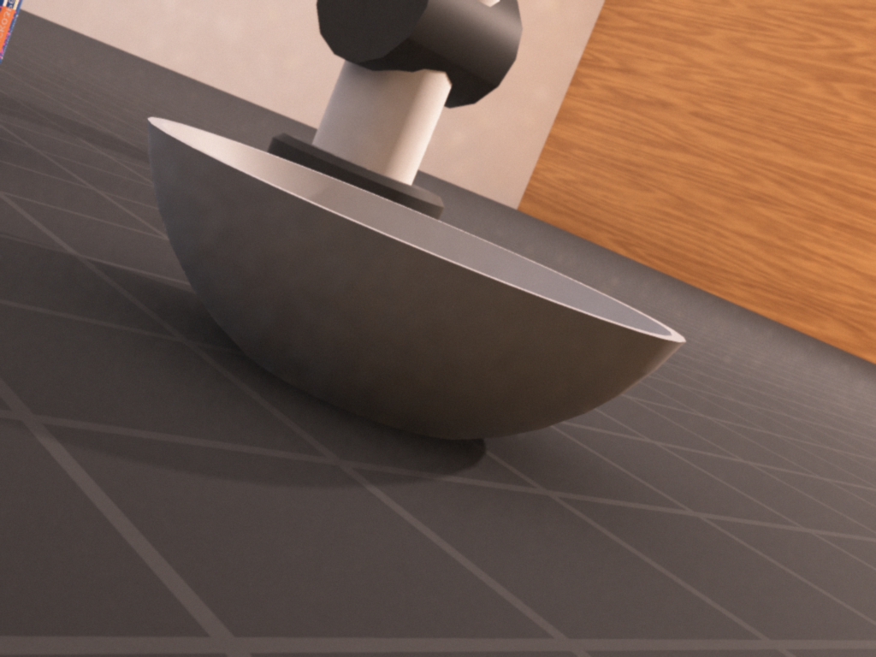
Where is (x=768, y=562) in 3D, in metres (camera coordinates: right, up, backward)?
(0.070, -0.050, -0.247)

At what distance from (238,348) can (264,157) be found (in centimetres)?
6.4

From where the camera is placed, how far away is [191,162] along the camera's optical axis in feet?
0.674

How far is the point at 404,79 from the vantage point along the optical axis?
573 mm

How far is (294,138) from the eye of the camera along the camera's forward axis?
22.72 inches

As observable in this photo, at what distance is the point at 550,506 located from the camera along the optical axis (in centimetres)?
21.8

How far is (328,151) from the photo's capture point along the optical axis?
583 mm

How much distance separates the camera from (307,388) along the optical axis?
22.5 centimetres

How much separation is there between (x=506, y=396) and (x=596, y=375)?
17mm

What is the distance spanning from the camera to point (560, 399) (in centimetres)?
21.7

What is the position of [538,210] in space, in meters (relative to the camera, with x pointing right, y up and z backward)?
(0.397, 0.464, -4.590)

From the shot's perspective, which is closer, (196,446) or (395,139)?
(196,446)

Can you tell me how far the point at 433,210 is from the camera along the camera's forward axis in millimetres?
589

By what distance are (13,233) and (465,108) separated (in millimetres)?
4137

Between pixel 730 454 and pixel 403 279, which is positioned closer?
pixel 403 279

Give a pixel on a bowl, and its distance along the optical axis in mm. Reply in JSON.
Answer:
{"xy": [388, 298], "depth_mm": 195}

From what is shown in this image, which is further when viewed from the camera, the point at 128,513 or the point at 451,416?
the point at 451,416

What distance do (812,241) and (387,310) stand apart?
147.86 inches
